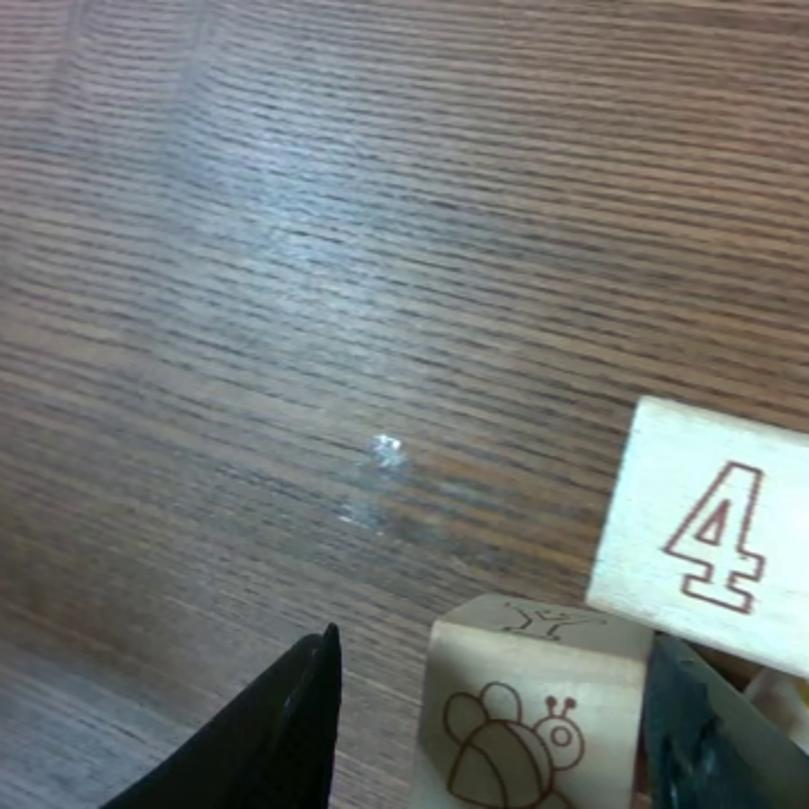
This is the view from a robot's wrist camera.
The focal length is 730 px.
1. Which side edge of the image, left or right, would the bug cube at 535,664 reach if pushed sideways along the longest route out?
A: right
B: left
B
2. Turning the camera which way, left or right, would fail to move the bug cube at 535,664 toward the centre of the frame?
A: right
B: left
B
